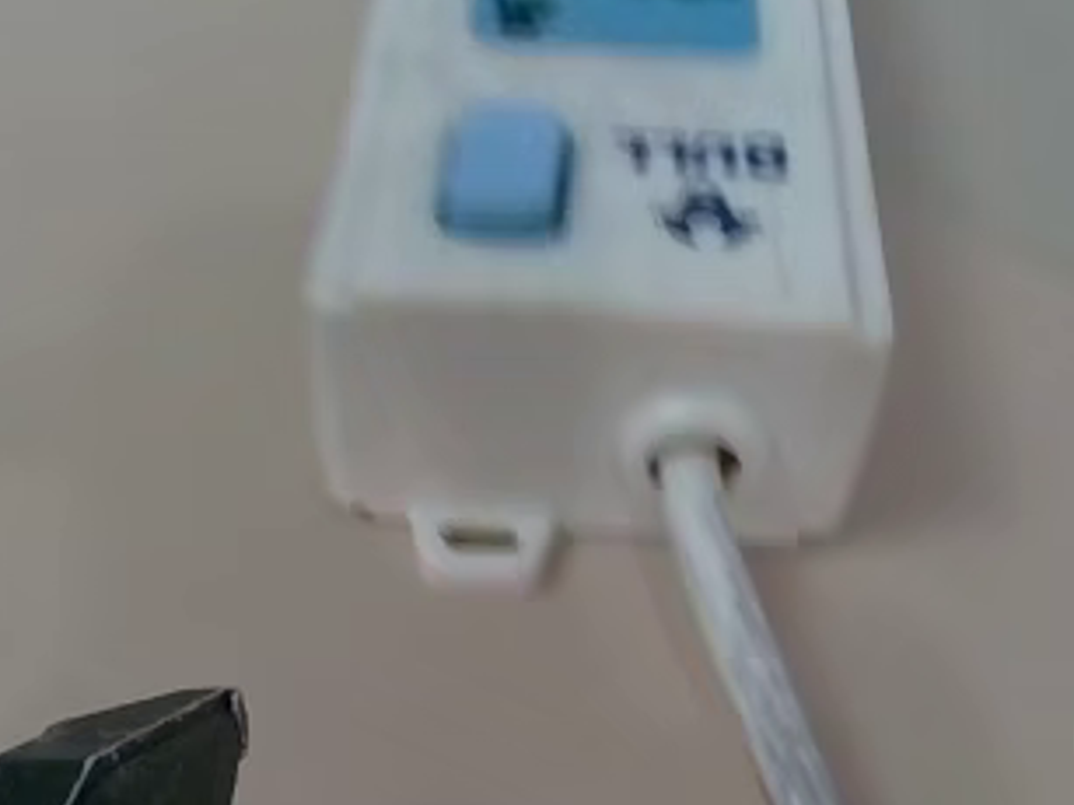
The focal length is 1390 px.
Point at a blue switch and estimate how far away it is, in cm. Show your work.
Position in the image: (509, 162)
Endpoints: (442, 171), (571, 171)
Span in pixels = 571 - 442 = 129 px
Actual span ≈ 1.4 cm
Depth = focal length × actual span / span in pixels = 1390 × 1.4 / 129 = 15.1 cm
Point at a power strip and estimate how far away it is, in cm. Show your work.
Position in the image: (599, 253)
Endpoints: (341, 173), (869, 173)
Span in pixels = 869 - 341 = 528 px
Actual span ≈ 6.0 cm
Depth = focal length × actual span / span in pixels = 1390 × 6.0 / 528 = 15.8 cm
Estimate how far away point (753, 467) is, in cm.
15.8
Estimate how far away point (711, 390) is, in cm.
15.0
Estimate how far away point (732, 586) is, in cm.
15.3
